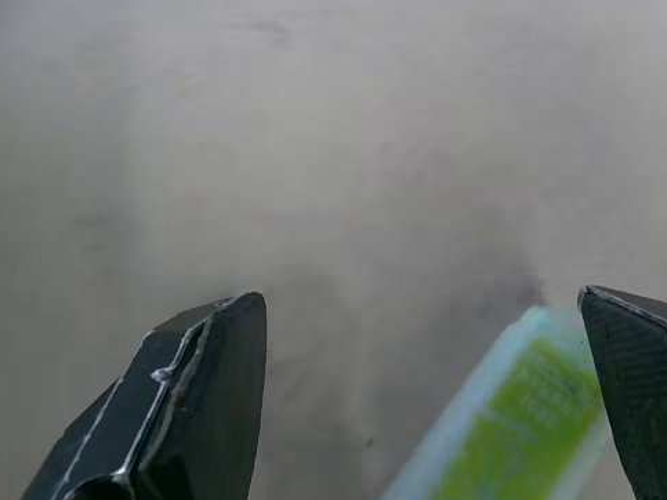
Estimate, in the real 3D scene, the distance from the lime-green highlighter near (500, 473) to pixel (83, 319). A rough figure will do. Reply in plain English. Pixel (83, 319) lies at a distance from the lime-green highlighter near (500, 473) of about 81 mm.
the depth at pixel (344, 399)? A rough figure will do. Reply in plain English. Pixel (344, 399) appears at a camera distance of 99 mm.
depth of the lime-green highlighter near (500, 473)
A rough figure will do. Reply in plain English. In this image, the depth of the lime-green highlighter near (500, 473) is roughly 92 mm.
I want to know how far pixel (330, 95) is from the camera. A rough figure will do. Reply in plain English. Seen from the camera, pixel (330, 95) lies at a depth of 119 mm.
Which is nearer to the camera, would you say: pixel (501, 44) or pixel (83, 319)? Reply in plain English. Of pixel (501, 44) and pixel (83, 319), the lower depth value goes to pixel (83, 319).
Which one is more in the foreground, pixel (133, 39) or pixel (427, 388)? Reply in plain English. Looking at pixel (133, 39) and pixel (427, 388), the camera sits closer to pixel (427, 388).
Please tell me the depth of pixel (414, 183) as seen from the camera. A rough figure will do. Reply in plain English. Seen from the camera, pixel (414, 183) lies at a depth of 115 mm.
